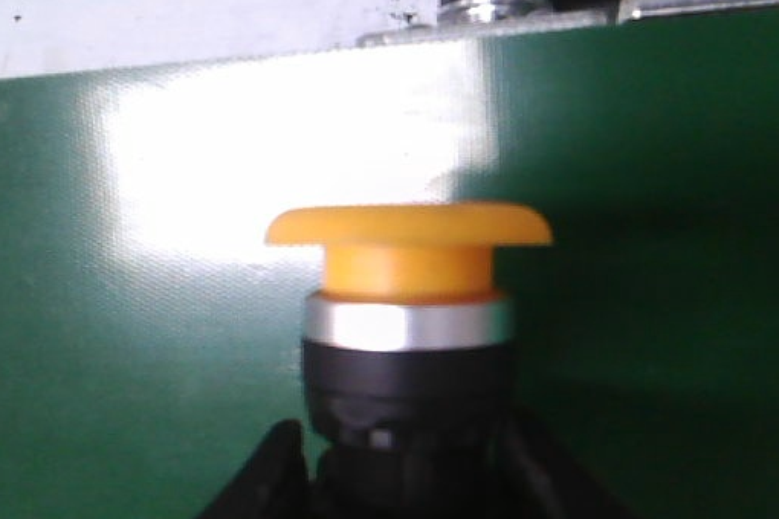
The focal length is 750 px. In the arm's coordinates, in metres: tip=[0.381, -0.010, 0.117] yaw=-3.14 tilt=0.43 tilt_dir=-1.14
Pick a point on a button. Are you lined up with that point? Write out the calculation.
Button: pixel (408, 319)
Where the gripper would land: (414, 475)
Error right in the picture ≈ 0.005 m
Error up in the picture ≈ 0.025 m
Picture right, in the arm's axes = (cos(yaw), sin(yaw)) = (cos(-3.14), sin(-3.14)) = (-1.000, -0.002)
Picture up, in the arm's axes = (-sin(yaw), cos(yaw)) = (0.002, -1.000)
Move = error right × picture right + error up × picture up = 0.005 × (-1.000, -0.002) + 0.025 × (0.002, -1.000) = (-0.005, -0.025) m
New position = tip + move = (0.381, -0.010) + (-0.005, -0.025) = (0.376, -0.035) m
Length of the move = √((-0.005)² + (-0.025)²) = 0.025 m
Lined up (within 0.02 m)? 0.025 ≥ 0.02, so no
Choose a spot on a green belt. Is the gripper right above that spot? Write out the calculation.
Green belt: pixel (95, 332)
Where the gripper would land: (414, 475)
Error right in the picture ≈ -0.077 m
Error up in the picture ≈ 0.021 m
Picture right, in the arm's axes = (cos(yaw), sin(yaw)) = (cos(-3.14), sin(-3.14)) = (-1.000, -0.002)
Picture up, in the arm's axes = (-sin(yaw), cos(yaw)) = (0.002, -1.000)
Move = error right × picture right + error up × picture up = -0.077 × (-1.000, -0.002) + 0.021 × (0.002, -1.000) = (0.077, -0.021) m
New position = tip + move = (0.381, -0.010) + (0.077, -0.021) = (0.458, -0.031) m
Length of the move = √(0.077² + (-0.021)²) = 0.080 m
Lined up (within 0.02 m)? 0.080 ≥ 0.02, so no
